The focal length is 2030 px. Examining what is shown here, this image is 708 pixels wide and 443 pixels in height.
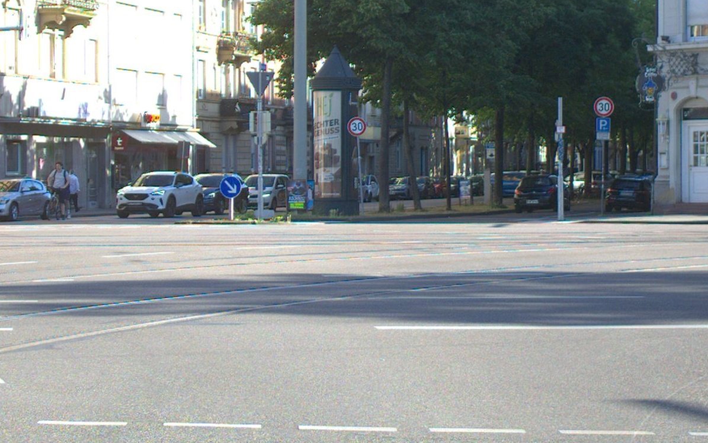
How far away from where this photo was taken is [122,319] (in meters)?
17.4

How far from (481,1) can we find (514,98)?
10753 mm

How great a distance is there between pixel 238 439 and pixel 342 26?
59071 millimetres

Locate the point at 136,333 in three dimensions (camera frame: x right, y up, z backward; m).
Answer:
(-1.75, -0.89, -16.34)

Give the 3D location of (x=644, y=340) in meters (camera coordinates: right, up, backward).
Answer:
(2.31, -0.94, -16.24)

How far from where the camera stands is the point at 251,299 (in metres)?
19.8

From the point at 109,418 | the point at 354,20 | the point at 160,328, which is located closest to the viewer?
the point at 109,418

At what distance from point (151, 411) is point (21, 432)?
101 cm

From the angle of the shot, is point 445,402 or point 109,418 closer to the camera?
point 109,418

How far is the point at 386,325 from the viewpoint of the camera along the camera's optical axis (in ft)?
56.6

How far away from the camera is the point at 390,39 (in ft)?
222

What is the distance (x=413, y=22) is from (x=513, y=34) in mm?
8716

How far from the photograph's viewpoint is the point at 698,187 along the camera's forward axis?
2347 inches

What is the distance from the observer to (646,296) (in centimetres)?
2076

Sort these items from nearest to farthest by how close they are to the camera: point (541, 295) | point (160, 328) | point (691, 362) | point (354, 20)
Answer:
1. point (691, 362)
2. point (160, 328)
3. point (541, 295)
4. point (354, 20)

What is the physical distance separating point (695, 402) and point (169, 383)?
3289 mm

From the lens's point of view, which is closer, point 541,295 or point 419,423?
point 419,423

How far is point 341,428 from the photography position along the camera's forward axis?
11134 mm

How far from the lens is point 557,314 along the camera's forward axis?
18588 millimetres

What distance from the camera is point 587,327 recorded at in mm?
17393

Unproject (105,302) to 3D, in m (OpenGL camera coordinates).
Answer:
(-2.40, -0.78, -19.57)

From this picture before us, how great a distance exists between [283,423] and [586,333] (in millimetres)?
5925

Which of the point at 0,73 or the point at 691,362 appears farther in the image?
the point at 0,73
